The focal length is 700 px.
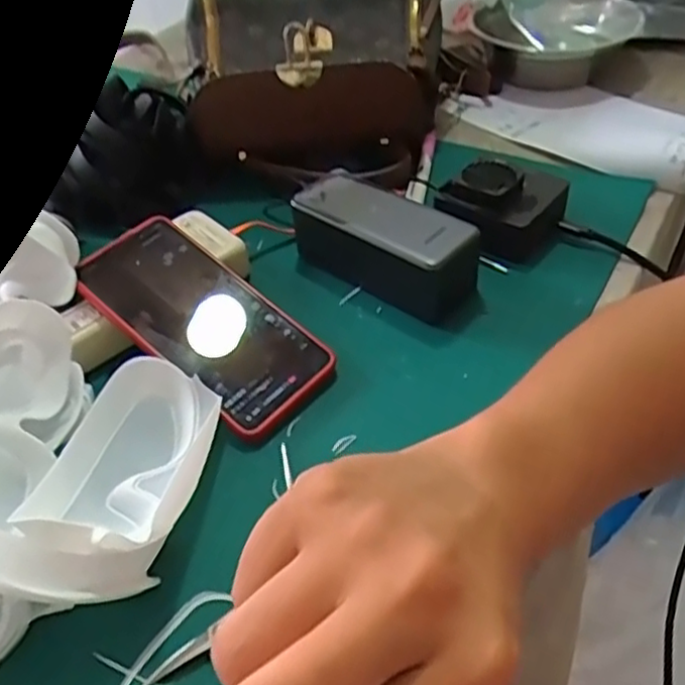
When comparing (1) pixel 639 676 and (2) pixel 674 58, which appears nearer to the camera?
(1) pixel 639 676

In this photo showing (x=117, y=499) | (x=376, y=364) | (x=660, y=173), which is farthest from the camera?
(x=660, y=173)

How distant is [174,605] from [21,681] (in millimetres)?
70

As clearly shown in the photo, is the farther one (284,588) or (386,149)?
(386,149)

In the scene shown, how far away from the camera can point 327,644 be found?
0.152 m

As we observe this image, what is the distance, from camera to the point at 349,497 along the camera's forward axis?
0.182m

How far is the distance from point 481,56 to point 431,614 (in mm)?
665

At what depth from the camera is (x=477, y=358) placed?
0.431 m

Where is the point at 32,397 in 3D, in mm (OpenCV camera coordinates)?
(-179, 32, 403)

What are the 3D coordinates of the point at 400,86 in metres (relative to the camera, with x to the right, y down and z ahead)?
(0.043, -0.193, 0.520)

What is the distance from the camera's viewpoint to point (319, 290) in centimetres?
48.6

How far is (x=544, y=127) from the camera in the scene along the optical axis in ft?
2.014

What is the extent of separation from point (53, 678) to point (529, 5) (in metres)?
0.709

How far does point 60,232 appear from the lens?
1.387 feet

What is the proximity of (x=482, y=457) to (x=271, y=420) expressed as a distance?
7.46 inches

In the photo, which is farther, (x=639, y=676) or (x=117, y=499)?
(x=639, y=676)

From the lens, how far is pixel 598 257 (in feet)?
1.607

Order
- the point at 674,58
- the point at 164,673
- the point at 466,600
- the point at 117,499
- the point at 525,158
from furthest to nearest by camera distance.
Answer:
the point at 674,58, the point at 525,158, the point at 117,499, the point at 164,673, the point at 466,600

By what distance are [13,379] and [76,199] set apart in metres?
0.192

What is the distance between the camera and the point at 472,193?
48.1cm

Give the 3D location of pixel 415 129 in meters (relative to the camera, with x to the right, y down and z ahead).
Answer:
(0.059, -0.173, 0.561)

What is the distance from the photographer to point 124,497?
361 millimetres

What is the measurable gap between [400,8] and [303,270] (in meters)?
0.286
